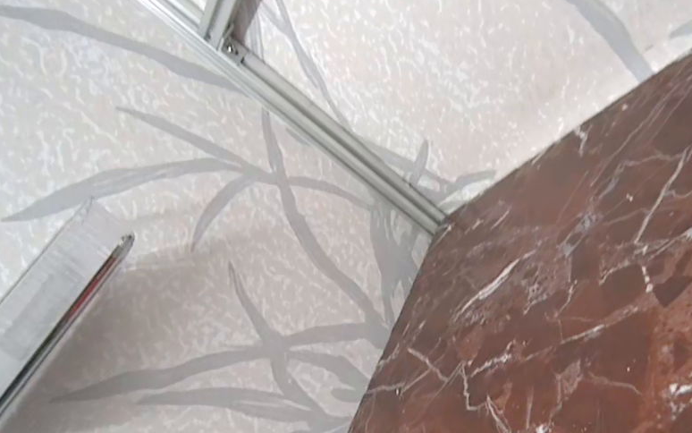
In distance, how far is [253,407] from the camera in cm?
76.6

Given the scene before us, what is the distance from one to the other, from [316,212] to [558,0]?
417mm

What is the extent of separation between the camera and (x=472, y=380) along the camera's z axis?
0.536 meters

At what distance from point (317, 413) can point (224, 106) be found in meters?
0.413

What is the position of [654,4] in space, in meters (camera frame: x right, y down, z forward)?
(0.295, -0.184, 0.584)

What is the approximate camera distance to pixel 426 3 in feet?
2.347

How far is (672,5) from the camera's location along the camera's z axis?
0.575 meters

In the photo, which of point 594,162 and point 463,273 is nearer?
point 594,162

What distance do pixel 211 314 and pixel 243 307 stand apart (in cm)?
4.2

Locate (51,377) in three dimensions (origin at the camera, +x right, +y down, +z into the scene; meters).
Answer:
(-0.321, 0.172, 0.694)

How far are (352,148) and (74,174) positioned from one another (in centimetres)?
36.2

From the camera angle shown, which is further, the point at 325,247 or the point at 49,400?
the point at 325,247

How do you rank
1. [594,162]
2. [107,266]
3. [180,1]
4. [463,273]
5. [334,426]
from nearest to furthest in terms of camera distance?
[594,162] → [107,266] → [463,273] → [334,426] → [180,1]

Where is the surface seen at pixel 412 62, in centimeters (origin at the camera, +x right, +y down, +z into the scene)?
(8.7, -16.9, 77.9)

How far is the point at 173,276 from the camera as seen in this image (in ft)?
2.578

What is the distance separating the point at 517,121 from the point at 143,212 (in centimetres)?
47.5

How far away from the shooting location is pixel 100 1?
87.0 cm

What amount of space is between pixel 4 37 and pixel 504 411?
70.6cm

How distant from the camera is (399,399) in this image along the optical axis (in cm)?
65.2

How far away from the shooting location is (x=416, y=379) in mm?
646

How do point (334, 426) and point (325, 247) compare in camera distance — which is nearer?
point (334, 426)

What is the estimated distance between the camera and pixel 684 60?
54.8 cm

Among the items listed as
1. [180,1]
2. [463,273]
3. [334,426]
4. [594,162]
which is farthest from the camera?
[180,1]
